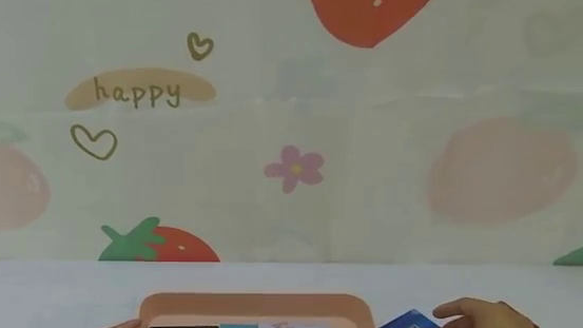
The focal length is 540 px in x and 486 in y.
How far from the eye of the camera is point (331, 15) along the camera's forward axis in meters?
0.562

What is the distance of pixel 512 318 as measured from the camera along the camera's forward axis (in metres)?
0.518

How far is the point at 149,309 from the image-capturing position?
635 mm

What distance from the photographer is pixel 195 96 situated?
0.588 metres

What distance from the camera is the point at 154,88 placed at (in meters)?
0.572

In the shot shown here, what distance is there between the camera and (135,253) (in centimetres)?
71.5

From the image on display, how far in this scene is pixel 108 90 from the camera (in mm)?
568

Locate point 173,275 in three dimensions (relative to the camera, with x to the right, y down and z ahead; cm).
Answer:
(-15.8, 16.8, 71.8)

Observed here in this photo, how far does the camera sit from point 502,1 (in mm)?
578

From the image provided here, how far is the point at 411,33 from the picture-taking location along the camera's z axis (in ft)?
1.917

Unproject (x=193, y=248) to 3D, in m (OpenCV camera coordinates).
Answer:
(-0.131, 0.127, 0.721)

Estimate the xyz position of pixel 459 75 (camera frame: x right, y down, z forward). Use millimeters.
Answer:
(163, -96, 617)
